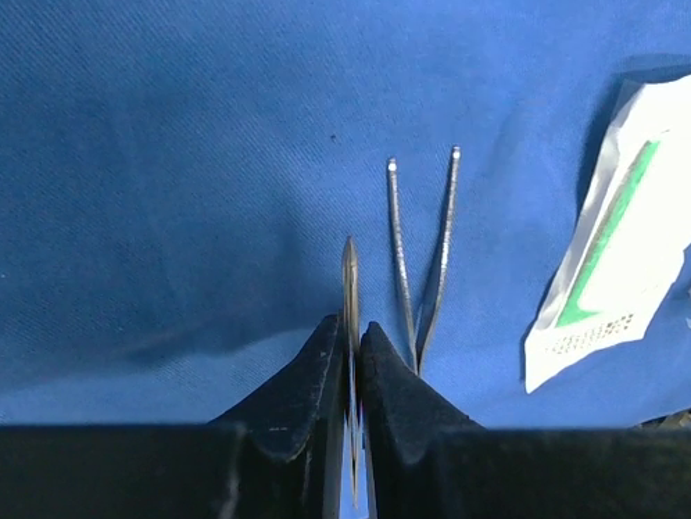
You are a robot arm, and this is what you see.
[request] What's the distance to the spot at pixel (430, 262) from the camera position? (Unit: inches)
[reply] 5.7 inches
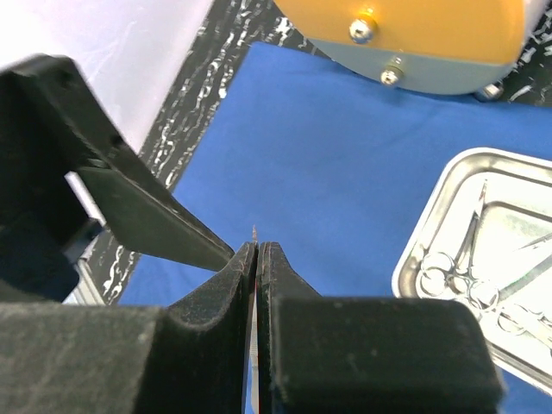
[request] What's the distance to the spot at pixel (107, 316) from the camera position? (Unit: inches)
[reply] 1.3 inches
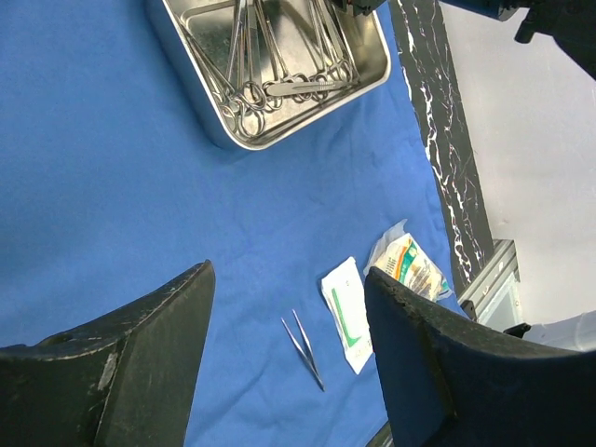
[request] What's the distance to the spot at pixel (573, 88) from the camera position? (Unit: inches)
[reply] 21.5 inches
